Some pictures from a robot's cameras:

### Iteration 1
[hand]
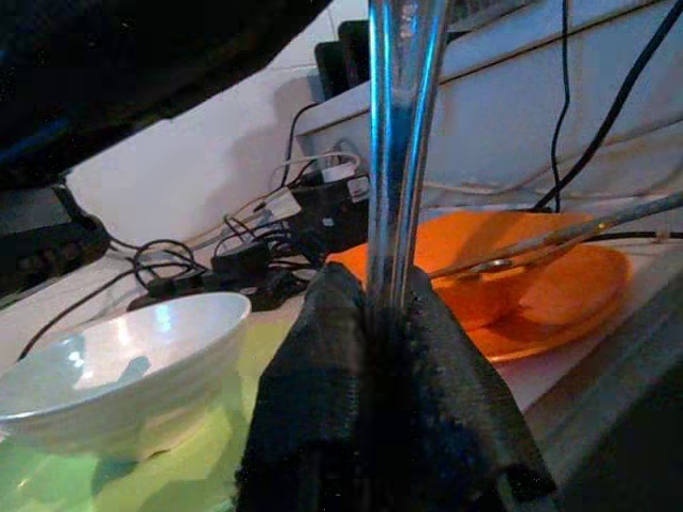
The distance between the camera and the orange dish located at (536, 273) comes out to 27 centimetres.
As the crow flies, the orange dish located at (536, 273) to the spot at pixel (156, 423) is 24 centimetres.
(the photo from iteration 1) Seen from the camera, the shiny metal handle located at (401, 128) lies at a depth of 7 centimetres.

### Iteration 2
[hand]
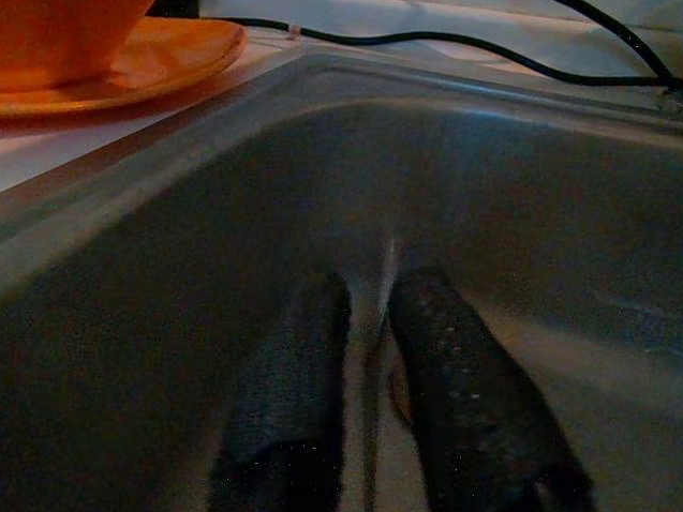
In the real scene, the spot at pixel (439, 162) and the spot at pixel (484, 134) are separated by 3 centimetres, point to point.
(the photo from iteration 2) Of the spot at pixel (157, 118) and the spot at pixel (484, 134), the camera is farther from the spot at pixel (484, 134).
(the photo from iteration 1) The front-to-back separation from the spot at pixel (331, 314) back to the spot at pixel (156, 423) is 16 centimetres.
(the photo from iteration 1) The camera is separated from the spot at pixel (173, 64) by 6 centimetres.
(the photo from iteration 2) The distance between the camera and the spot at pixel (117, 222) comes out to 14 centimetres.
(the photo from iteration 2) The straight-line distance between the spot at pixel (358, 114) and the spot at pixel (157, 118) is 11 centimetres.
